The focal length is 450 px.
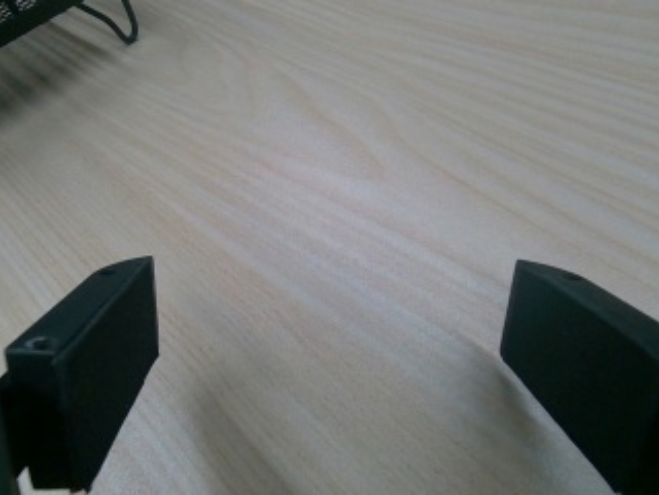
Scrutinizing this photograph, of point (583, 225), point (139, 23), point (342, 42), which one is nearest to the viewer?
point (583, 225)

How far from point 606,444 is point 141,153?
0.21 m

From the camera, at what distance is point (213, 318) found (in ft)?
0.53

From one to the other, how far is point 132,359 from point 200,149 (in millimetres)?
148

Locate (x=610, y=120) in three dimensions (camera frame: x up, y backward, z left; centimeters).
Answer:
(5.2, -19.5, -11.5)

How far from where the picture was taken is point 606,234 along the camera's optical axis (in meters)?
0.17

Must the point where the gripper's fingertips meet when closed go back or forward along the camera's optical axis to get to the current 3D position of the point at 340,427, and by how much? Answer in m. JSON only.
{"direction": "forward", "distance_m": 0.023}

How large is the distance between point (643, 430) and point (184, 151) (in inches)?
7.80

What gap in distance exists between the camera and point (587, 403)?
82 mm

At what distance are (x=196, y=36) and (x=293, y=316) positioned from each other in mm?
204

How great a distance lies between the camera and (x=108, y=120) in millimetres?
234

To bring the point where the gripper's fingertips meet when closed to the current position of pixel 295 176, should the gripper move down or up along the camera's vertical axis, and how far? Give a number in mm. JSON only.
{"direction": "up", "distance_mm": 37}

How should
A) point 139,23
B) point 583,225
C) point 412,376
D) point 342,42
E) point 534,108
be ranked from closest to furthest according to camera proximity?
point 412,376 → point 583,225 → point 534,108 → point 342,42 → point 139,23

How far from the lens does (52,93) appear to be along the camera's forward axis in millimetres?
256

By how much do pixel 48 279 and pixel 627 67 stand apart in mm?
270

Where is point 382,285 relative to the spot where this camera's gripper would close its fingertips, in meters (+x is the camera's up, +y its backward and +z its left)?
(-0.007, -0.049, -0.021)

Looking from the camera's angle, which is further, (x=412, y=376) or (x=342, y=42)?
(x=342, y=42)

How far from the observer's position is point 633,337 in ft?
0.24

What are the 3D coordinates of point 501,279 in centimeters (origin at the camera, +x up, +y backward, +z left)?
(-1.1, -15.9, -5.8)

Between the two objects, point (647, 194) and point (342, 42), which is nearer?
point (647, 194)

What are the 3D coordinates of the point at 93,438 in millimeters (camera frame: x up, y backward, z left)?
(-31, -68, 38)

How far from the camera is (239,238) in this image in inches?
7.07

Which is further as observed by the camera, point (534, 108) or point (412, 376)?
point (534, 108)

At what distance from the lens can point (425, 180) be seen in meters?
0.19

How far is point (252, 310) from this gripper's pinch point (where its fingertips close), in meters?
0.06

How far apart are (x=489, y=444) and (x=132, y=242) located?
0.15m

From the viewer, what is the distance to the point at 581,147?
0.617ft
